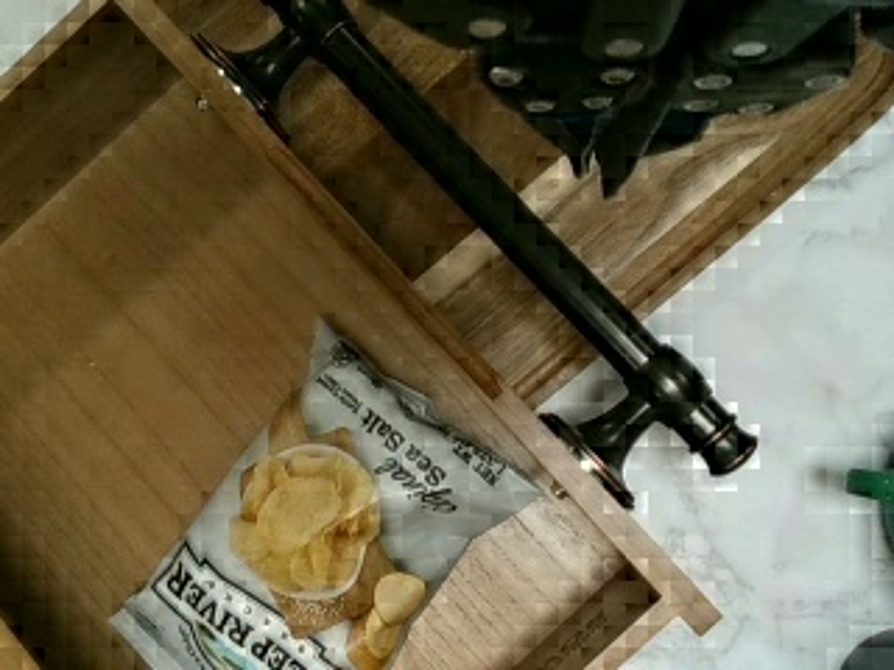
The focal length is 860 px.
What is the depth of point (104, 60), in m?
0.406
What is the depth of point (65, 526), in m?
0.430
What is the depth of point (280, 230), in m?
0.438
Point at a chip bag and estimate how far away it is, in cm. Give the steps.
Location: (350, 509)
Edges: (222, 483), (412, 621)
Size in the image = sqrt((412 - 222)^2 + (621 - 483)^2) = 235 px
Real size ≈ 10.6 cm
Distance = focal length * real size / size in the image = 860 * 10.6 / 235 = 38.8 cm
